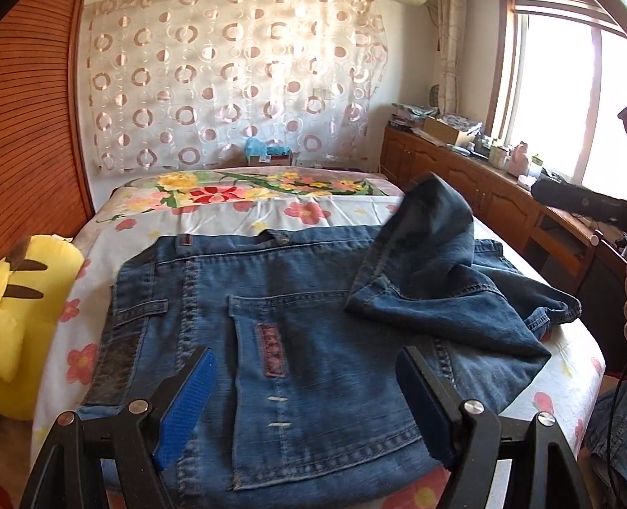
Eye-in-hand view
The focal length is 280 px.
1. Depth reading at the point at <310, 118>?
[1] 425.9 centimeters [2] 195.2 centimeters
2
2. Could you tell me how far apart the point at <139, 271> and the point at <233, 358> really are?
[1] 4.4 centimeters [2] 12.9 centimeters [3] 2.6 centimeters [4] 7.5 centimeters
2
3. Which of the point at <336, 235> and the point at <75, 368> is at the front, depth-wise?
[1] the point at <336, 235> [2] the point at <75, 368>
2
